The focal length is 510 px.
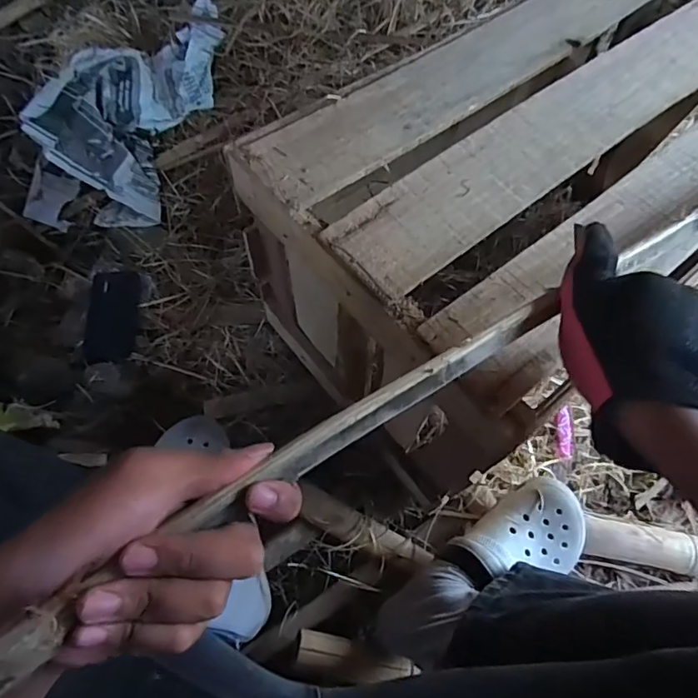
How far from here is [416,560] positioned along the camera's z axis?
2.147ft

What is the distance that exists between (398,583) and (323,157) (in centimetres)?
52.3

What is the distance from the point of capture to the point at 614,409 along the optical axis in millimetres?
291

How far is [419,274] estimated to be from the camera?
41.6 centimetres

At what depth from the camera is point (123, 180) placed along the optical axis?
3.015ft

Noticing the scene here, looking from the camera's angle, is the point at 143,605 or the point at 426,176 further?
the point at 426,176

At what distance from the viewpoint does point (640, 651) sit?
36.3 centimetres

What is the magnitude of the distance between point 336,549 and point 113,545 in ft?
1.632

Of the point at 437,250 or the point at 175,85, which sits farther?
the point at 175,85

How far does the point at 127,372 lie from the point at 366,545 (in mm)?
476

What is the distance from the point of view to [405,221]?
17.37 inches

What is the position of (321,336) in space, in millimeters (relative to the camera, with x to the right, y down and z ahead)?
(-36, -17, 658)

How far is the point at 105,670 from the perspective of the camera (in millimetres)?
343

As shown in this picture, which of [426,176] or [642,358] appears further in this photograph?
[426,176]

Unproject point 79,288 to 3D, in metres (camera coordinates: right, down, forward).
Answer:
(-0.478, -0.107, 0.897)

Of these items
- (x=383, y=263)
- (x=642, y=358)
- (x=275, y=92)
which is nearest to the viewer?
(x=642, y=358)

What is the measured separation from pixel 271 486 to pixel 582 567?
2.265ft

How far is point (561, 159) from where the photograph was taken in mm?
481

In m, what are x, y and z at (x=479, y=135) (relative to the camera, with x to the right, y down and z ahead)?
(0.127, -0.208, 0.491)

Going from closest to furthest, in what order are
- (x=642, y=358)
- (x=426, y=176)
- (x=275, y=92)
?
(x=642, y=358) < (x=426, y=176) < (x=275, y=92)

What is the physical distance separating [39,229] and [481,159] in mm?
836

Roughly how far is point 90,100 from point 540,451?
3.188 feet

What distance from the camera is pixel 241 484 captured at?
0.234m
